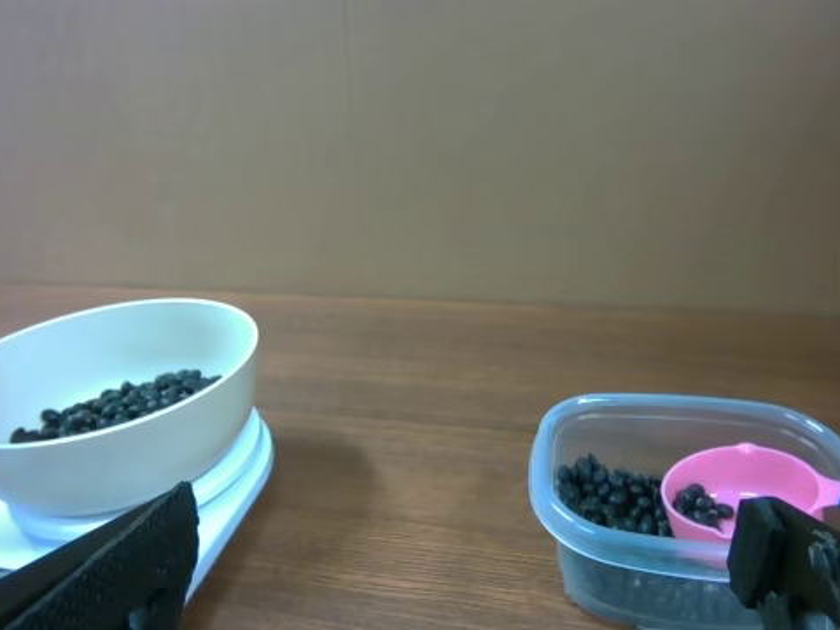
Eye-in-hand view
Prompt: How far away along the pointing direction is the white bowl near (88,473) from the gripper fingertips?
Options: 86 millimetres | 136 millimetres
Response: 136 millimetres

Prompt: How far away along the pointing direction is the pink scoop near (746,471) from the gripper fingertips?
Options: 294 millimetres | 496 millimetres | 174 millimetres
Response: 174 millimetres

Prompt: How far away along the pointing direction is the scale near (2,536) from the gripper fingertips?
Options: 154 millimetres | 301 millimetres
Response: 154 millimetres

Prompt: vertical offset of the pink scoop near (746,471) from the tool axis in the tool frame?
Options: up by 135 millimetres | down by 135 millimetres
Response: down by 135 millimetres

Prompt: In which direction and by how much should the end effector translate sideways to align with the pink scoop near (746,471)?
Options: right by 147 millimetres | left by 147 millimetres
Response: right by 147 millimetres

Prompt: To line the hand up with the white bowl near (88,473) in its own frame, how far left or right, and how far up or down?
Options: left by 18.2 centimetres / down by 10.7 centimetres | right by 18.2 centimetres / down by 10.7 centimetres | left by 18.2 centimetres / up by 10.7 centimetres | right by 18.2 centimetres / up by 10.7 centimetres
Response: left by 18.2 centimetres / down by 10.7 centimetres

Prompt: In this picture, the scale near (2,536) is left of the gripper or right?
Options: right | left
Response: left

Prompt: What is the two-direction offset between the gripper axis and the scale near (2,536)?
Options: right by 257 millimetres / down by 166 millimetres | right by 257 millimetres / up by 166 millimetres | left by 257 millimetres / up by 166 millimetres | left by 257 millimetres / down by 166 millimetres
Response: left by 257 millimetres / down by 166 millimetres

